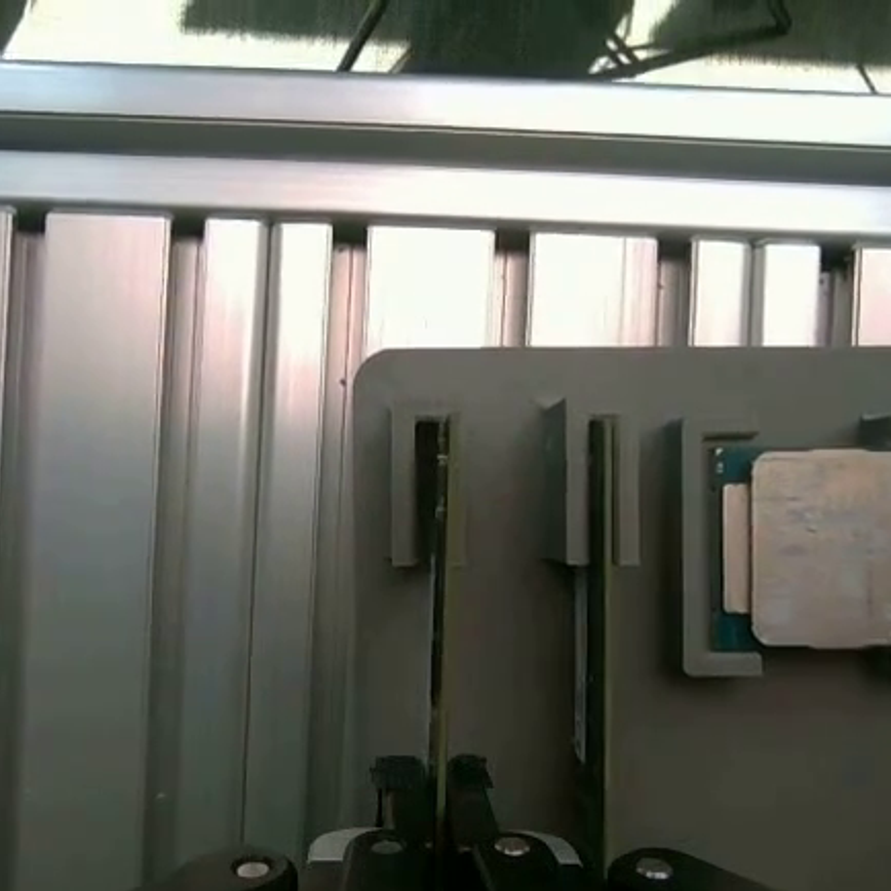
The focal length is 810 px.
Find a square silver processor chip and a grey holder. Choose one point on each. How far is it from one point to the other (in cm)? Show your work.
Square silver processor chip: pixel (834, 547), depth ≈ 17.4 cm
Grey holder: pixel (793, 760), depth ≈ 18.7 cm
Difference across the image ≈ 5.1 cm
Depth difference = 18.7 − 17.4 = 1.3 cm
Straight-line distance = √(difference across the image² + depth difference²) = √(5.1² + 1.3²) = 5.3 cm
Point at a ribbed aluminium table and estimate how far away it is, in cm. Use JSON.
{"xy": [35, 575], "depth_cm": 19.9}
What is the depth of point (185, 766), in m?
0.20
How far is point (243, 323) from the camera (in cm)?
20.0
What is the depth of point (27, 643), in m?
0.20
